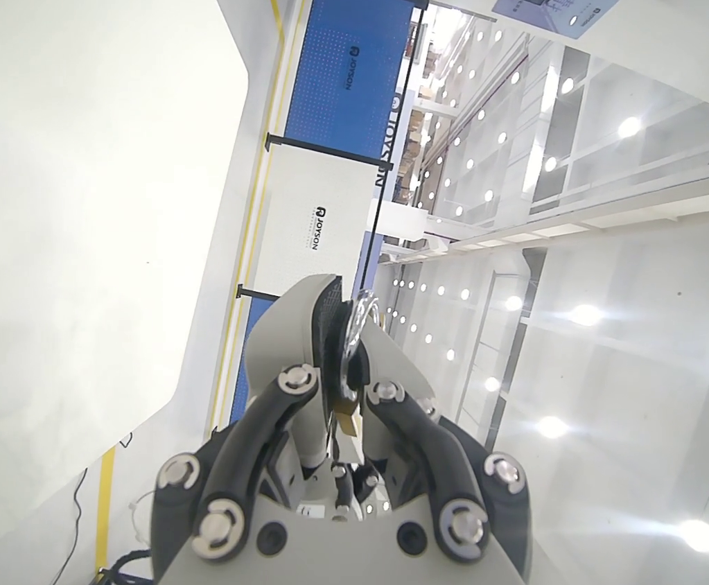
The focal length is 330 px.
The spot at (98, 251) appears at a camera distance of 31.5 cm.
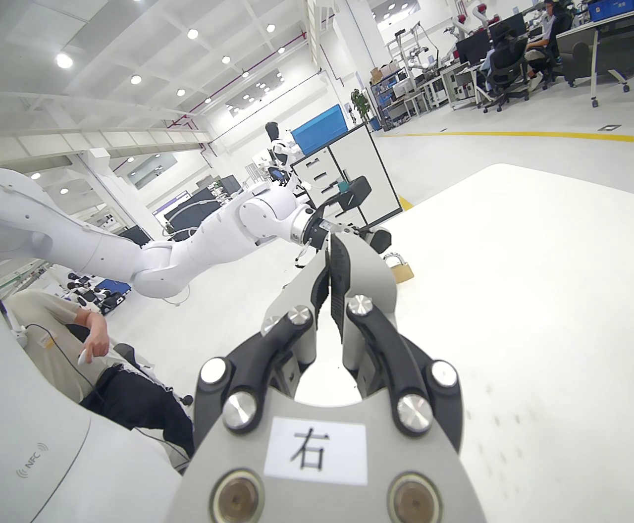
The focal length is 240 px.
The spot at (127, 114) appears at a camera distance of 463.9 cm.
